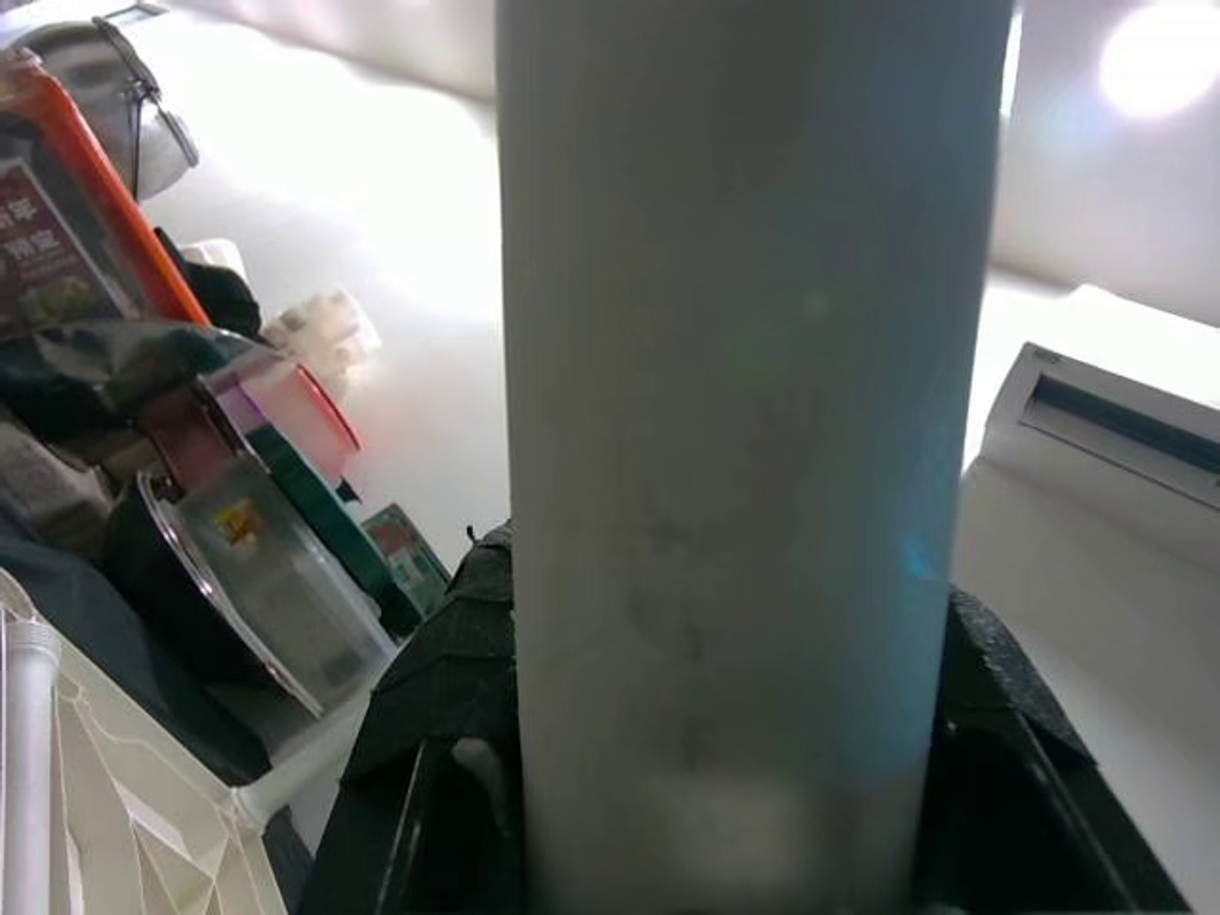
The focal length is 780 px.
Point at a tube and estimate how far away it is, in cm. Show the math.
Pixel: (748, 191)
Opposite edges: (511, 456), (959, 456)
Size in pixels = 959 − 511 = 448 px
Physical size ≈ 3.4 cm
Depth = focal length × physical size / size in pixels = 780 × 3.4 / 448 = 5.9 cm
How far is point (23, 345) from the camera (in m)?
1.005
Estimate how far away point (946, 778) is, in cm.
6.3
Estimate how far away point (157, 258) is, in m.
1.078
